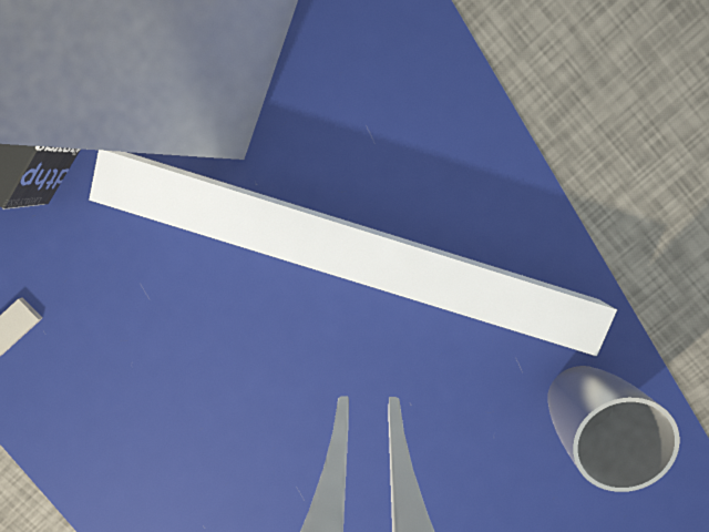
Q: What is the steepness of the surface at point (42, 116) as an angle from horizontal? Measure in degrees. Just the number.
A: 90
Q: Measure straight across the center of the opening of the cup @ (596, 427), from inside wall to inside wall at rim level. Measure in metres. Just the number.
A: 0.046
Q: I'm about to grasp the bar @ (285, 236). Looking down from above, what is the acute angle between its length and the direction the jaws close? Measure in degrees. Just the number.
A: 17
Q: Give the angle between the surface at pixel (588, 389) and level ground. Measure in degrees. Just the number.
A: 87
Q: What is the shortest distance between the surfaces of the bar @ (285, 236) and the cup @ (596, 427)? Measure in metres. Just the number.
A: 0.010
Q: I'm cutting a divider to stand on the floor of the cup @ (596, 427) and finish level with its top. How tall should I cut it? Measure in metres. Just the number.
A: 0.046
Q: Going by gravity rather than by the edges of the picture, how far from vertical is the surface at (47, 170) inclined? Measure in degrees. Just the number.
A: 0
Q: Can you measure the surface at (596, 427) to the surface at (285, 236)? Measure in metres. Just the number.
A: 0.208
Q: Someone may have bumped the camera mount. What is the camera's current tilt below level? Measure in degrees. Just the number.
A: 78
